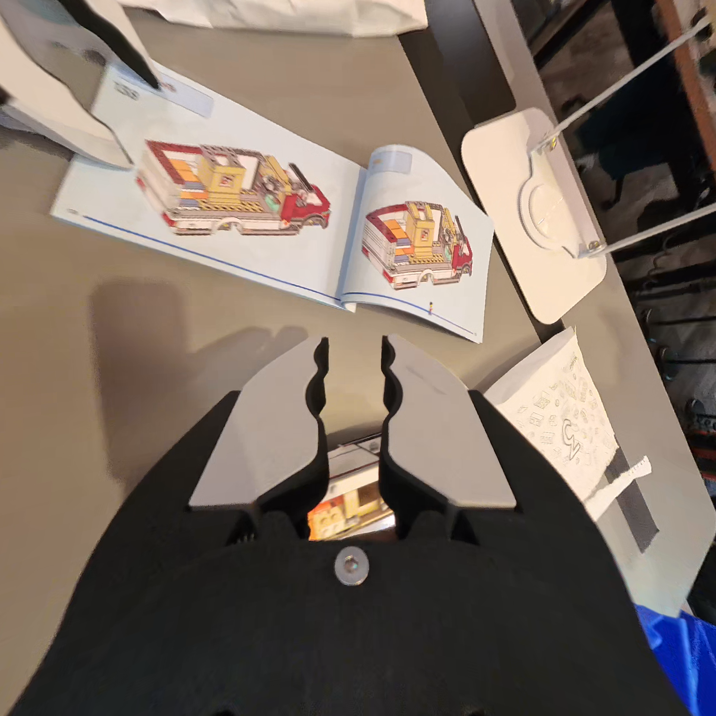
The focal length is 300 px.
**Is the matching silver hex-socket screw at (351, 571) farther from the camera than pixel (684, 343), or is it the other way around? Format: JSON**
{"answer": "pixel (684, 343)"}

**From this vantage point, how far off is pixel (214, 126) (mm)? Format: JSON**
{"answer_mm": 217}

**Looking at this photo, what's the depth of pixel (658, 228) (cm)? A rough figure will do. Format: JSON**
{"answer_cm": 32}

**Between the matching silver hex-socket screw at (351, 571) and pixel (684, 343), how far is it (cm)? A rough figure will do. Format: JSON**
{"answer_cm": 316}

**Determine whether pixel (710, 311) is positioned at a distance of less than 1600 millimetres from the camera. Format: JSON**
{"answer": false}

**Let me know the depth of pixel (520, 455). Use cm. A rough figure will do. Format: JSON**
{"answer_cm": 7}

